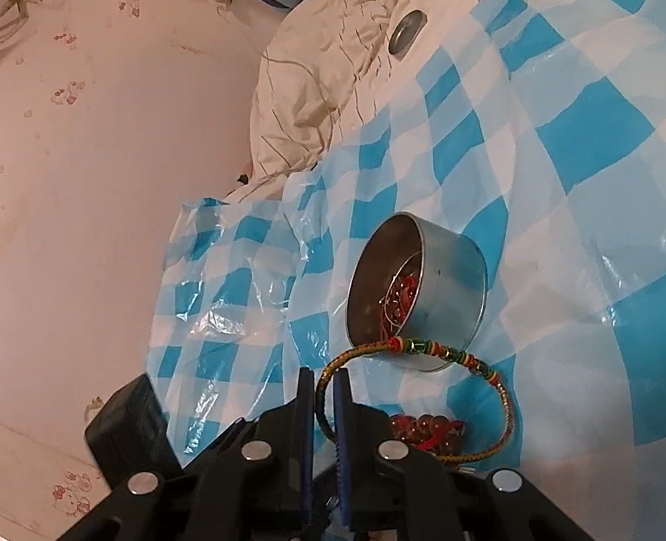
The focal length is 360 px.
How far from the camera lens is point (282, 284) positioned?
0.511 metres

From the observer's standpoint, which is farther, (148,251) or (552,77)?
(148,251)

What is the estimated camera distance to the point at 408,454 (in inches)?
3.06

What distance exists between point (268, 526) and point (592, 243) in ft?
0.487

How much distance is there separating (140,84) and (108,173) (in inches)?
14.59

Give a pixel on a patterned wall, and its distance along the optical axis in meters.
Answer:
(25, 192), 0.734 meters

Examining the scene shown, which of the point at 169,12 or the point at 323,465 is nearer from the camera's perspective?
the point at 323,465

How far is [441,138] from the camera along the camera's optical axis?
1.020 ft

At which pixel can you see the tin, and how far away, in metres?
[450,280], 0.200 metres

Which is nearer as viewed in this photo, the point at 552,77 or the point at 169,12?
the point at 552,77

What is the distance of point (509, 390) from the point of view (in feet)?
0.499

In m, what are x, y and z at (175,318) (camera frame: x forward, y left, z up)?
(0.570, 0.267, -0.080)

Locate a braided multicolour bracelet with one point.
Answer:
(503, 392)

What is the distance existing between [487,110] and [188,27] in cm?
128.2

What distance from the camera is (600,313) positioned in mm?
113

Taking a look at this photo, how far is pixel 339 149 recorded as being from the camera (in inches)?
18.36

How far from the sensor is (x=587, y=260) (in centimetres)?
12.2

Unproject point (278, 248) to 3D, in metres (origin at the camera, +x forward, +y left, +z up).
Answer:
(0.562, 0.084, 0.035)

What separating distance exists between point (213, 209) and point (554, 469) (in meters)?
0.643

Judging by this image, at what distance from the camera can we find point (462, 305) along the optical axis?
0.201 meters
